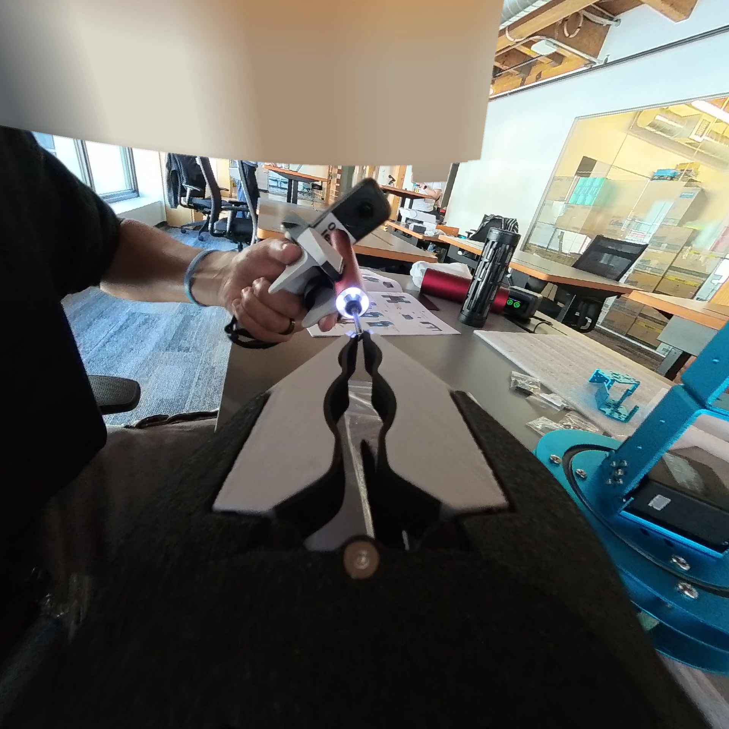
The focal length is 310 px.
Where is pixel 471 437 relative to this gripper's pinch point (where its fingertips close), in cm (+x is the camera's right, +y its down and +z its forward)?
(2.9, 3.4, -7.3)

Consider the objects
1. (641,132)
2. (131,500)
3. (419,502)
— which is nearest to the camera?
(419,502)

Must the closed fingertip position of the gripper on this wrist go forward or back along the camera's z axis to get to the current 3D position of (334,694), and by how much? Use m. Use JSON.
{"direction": "back", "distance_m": 0.114}

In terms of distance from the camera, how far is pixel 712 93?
304.9 cm

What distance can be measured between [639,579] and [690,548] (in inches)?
1.85

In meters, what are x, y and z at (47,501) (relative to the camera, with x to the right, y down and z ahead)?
(-0.326, 0.141, 0.315)

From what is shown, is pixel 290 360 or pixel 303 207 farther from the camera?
pixel 303 207

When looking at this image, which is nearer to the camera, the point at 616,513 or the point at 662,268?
the point at 616,513

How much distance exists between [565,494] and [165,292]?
434 mm

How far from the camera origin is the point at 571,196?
446.8cm

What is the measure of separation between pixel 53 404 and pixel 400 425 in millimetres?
333

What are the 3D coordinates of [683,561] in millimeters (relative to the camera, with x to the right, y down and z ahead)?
(146, 90, 140)

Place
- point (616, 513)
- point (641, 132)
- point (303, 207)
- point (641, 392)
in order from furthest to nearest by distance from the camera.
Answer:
point (641, 132)
point (303, 207)
point (641, 392)
point (616, 513)

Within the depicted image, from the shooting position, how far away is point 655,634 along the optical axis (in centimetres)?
14.1

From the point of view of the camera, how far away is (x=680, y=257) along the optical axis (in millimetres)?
3313

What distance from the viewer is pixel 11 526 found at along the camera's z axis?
248 mm

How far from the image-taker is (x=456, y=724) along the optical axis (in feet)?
0.120

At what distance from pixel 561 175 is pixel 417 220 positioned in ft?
10.121

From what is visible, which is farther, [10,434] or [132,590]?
[10,434]

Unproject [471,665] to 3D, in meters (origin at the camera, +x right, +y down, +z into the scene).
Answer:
(0.014, 0.040, 0.041)

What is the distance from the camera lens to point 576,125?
14.410 feet

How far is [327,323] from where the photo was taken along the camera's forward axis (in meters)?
0.262

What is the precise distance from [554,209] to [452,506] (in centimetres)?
601.6

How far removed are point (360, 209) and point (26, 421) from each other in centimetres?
33.8

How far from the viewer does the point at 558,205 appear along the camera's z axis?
465.2 centimetres

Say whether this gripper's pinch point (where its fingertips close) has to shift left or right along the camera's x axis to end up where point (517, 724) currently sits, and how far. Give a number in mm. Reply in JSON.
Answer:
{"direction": "right", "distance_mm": 19}

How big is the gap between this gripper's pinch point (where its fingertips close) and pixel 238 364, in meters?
0.239
